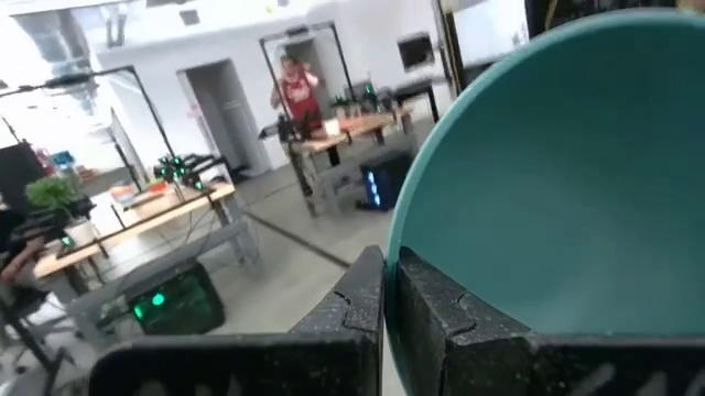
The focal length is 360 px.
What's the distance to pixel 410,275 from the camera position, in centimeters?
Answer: 8.4 cm.
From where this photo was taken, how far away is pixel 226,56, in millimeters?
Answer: 5175 mm.
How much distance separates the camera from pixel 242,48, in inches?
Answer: 204.5 in.
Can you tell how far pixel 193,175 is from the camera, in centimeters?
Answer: 268.7 cm.
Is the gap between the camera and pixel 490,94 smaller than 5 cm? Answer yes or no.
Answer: No.
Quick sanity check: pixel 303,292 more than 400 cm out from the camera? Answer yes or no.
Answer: No.
